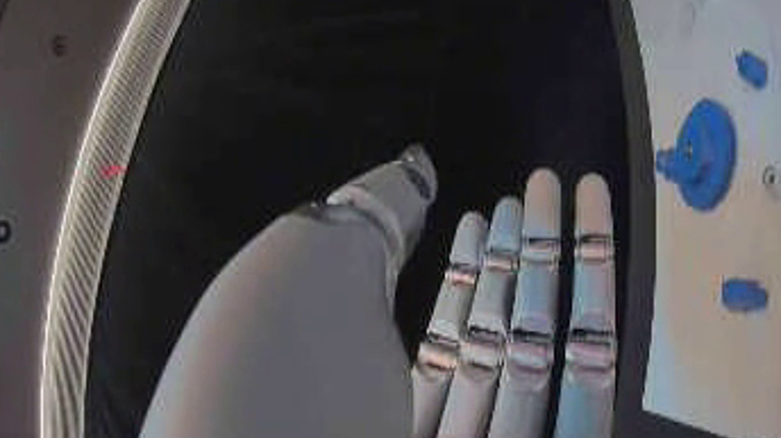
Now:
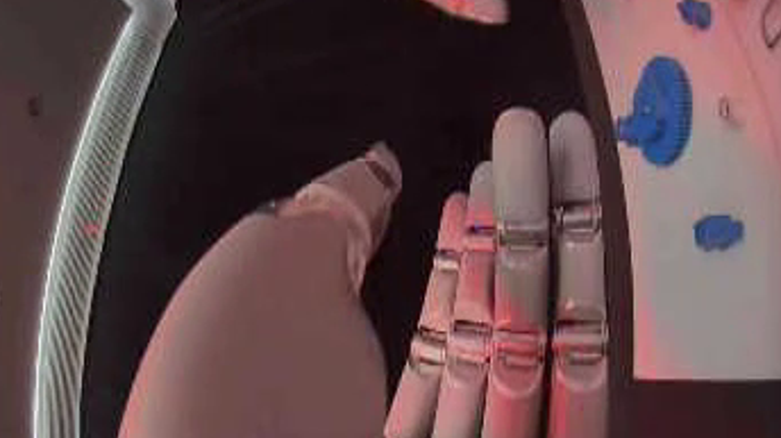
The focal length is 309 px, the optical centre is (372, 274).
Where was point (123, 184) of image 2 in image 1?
[146, 131]
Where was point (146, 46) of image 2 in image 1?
out of view
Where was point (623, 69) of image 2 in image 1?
[670, 100]
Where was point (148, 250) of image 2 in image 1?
[167, 200]
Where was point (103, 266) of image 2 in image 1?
[120, 209]
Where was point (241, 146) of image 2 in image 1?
[269, 106]
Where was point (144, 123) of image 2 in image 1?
[170, 71]
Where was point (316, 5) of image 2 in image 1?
out of view
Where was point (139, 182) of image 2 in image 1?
[162, 130]
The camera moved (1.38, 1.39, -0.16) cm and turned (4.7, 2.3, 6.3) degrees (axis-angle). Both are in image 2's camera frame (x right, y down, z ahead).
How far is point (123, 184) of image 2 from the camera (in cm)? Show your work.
Same point in image 1: (146, 131)
Lens distortion: too large to triangulate
Depth ~ 88.5 cm
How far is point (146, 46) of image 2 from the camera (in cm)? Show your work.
Same point in image 1: out of view, so can't triangulate
Depth ~ 101.0 cm
